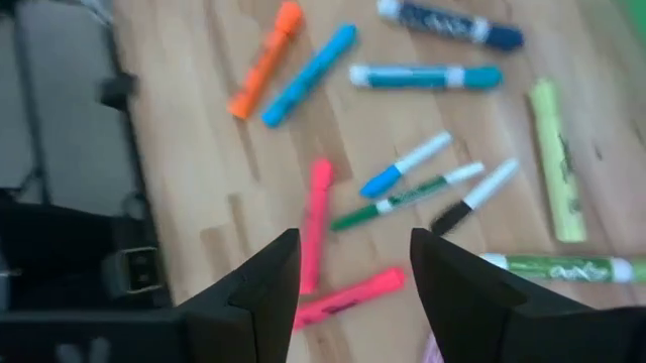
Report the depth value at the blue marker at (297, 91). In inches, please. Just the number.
12.0
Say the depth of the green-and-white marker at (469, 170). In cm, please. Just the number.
26.2
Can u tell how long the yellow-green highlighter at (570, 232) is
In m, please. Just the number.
0.119
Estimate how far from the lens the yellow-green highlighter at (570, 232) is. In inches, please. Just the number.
9.0
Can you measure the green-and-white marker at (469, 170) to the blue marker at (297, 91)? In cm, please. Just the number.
16.6
